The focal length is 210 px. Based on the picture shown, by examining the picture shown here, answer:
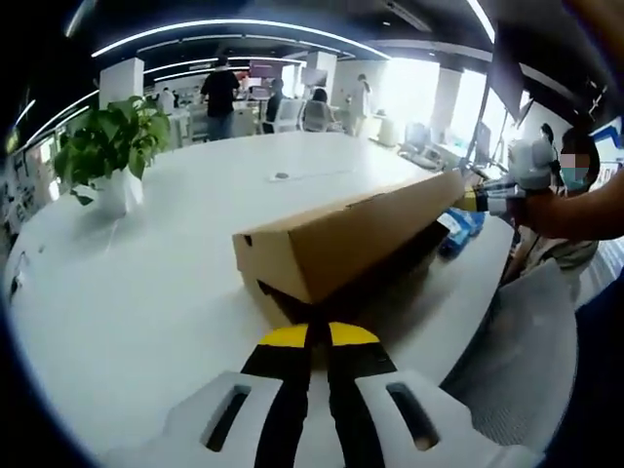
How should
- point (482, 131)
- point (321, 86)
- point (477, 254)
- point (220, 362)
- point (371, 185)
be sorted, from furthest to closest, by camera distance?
point (321, 86) → point (482, 131) → point (371, 185) → point (477, 254) → point (220, 362)

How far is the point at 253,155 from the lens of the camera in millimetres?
729

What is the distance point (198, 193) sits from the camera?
18.19 inches

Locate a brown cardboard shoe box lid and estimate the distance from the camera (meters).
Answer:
(351,244), 0.109 meters

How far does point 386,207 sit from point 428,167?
2.81 meters

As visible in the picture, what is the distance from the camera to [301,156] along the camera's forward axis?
760 millimetres

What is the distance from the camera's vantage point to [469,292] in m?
0.30

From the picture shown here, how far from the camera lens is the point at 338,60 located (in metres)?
4.96

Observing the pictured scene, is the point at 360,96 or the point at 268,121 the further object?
the point at 360,96

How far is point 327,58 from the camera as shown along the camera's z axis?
467.1 cm

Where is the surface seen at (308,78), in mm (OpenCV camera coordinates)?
(-202, -2713, 2886)

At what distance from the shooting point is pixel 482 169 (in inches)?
31.46

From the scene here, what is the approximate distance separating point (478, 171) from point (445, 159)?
5.031ft

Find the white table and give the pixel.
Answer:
(146, 292)

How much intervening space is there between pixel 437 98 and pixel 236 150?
194.32 inches

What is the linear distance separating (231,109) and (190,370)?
2908mm

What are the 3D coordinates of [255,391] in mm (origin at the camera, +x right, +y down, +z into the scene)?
(-21, 53, 51)

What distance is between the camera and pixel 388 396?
4.7 centimetres

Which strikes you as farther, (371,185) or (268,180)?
(371,185)
